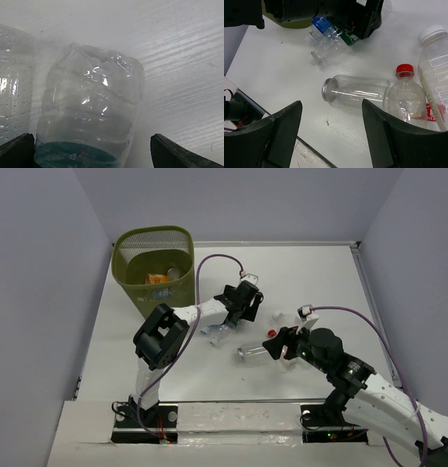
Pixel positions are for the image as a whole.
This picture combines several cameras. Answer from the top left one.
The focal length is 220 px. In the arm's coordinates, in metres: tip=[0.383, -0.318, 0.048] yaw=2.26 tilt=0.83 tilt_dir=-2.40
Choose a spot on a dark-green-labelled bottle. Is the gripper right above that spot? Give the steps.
Dark-green-labelled bottle: at (79, 160)
Going straight down, the gripper lands at: (95, 132)
Error right in the picture ≈ -0.005 m
Error up in the picture ≈ -0.009 m
Picture right, in the arm's axes = (cos(yaw), sin(yaw)) = (cos(2.26), sin(2.26)) = (-0.636, 0.772)
Picture up, in the arm's axes = (-sin(yaw), cos(yaw)) = (-0.772, -0.636)
Move = error right · picture right + error up · picture up = -0.005 · (-0.636, 0.772) + (-0.009) · (-0.772, -0.636) = (0.010, 0.002) m
Target = tip + move = (0.383, -0.318) + (0.010, 0.002) = (0.393, -0.316) m
Length of the move = √(0.010² + 0.002²) = 0.010 m
Lined up (within 0.02 m)? 0.010 < 0.02, so yes
